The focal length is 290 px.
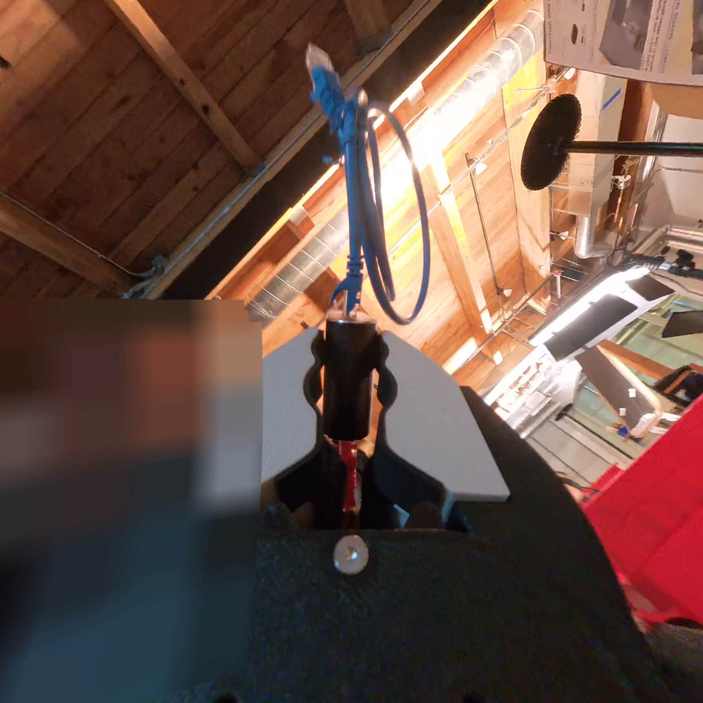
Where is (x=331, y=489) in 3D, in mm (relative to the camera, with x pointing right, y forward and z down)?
(-8, 118, 55)

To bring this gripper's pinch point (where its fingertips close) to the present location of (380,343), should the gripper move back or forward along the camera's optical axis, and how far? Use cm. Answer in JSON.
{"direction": "back", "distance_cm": 2.7}

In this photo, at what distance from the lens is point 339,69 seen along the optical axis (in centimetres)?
217.7

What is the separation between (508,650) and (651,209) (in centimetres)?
688.9

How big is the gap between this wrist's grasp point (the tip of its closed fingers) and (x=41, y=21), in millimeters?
2580

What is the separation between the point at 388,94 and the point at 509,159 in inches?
104.24

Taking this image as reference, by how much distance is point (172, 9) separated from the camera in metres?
1.645

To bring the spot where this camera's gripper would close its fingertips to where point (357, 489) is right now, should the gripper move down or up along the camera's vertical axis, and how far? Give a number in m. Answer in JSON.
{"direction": "down", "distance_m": 0.074}

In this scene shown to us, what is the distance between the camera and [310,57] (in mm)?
107

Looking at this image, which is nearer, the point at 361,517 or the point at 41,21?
the point at 361,517

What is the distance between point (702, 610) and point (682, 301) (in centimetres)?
675.5

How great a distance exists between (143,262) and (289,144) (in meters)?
1.366

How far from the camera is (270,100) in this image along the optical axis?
207.0 centimetres

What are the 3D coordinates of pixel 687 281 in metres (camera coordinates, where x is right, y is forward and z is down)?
(4.899, 4.301, -1.023)

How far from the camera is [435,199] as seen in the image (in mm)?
2891

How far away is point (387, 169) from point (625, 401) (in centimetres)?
184.7

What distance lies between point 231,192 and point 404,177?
1279mm

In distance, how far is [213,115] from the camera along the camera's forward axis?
5.735ft

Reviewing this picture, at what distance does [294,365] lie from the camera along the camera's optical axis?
0.333ft

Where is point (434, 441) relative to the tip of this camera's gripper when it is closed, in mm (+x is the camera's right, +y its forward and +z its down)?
(21, -69, 31)

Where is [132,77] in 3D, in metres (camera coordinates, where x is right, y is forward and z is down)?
(-1.260, 1.696, -1.578)

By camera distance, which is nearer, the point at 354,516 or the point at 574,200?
the point at 354,516

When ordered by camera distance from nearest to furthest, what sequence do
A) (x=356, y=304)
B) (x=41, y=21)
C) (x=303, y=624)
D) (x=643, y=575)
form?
(x=303, y=624)
(x=356, y=304)
(x=643, y=575)
(x=41, y=21)

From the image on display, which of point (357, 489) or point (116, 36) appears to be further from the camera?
point (116, 36)

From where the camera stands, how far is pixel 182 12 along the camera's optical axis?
167.0 cm

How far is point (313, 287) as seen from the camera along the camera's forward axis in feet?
9.942

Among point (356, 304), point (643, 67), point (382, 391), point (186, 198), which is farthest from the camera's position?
point (186, 198)
